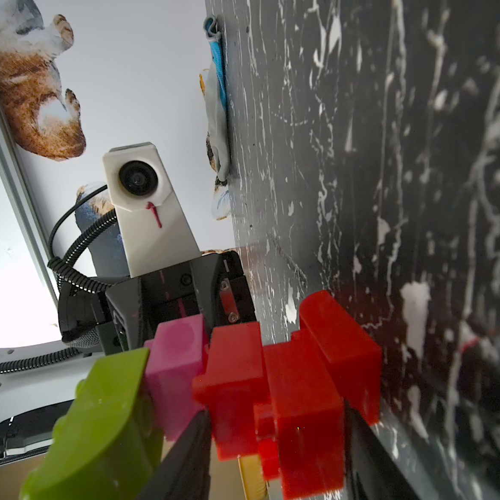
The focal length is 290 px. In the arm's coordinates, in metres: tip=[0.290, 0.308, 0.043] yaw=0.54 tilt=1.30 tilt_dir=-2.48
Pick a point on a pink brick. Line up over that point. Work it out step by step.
Pink brick: at (178, 342)
Going straight down, the gripper lands at: (282, 423)
Error right in the image ≈ -0.031 m
Error up in the image ≈ 0.012 m
Image right, in the arm's axes = (cos(yaw), sin(yaw)) = (cos(0.54), sin(0.54)) = (0.858, 0.514)
Image up, in the arm's axes = (-sin(yaw), cos(yaw)) = (-0.514, 0.858)
Move = error right × image right + error up × image up = -0.031 × (0.858, 0.514) + 0.012 × (-0.514, 0.858) = (-0.033, -0.006) m
New position = tip + move = (0.290, 0.308) + (-0.033, -0.006) = (0.257, 0.302) m
Length of the move = √((-0.033)² + (-0.006)²) = 0.034 m
Already lined up (within 0.02 m)? 0.034 ≥ 0.02, so no
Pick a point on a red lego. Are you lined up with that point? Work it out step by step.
Red lego: at (352, 353)
Going straight down, the gripper lands at: (282, 423)
Error right in the image ≈ -0.004 m
Error up in the image ≈ 0.021 m
Image right, in the arm's axes = (cos(yaw), sin(yaw)) = (cos(0.54), sin(0.54)) = (0.858, 0.514)
Image up, in the arm's axes = (-sin(yaw), cos(yaw)) = (-0.514, 0.858)
Move = error right × image right + error up × image up = -0.004 × (0.858, 0.514) + 0.021 × (-0.514, 0.858) = (-0.014, 0.016) m
New position = tip + move = (0.290, 0.308) + (-0.014, 0.016) = (0.276, 0.324) m
Length of the move = √((-0.014)² + 0.016²) = 0.021 m
Lined up (within 0.02 m)? 0.021 ≥ 0.02, so no
